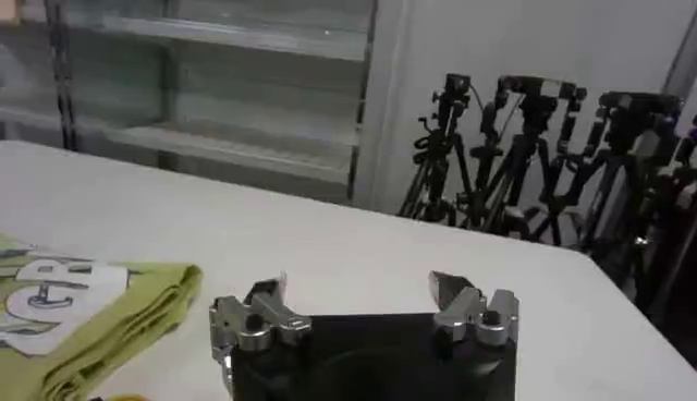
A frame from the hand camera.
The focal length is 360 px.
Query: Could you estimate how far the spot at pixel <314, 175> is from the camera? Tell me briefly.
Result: Around 112.5 centimeters.
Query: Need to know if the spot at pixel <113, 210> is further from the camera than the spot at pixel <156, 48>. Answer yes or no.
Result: No.
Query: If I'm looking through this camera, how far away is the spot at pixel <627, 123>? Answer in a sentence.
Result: It's about 106.8 centimeters away.
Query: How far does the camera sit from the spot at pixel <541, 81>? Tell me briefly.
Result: 108.0 centimeters or so.
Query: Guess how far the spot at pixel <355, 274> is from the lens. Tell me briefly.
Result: Estimated at 45.2 centimeters.
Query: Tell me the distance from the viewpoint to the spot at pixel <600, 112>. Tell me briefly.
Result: About 121.3 centimeters from the camera.
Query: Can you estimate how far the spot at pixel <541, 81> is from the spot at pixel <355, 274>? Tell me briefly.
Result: ~96.5 centimeters
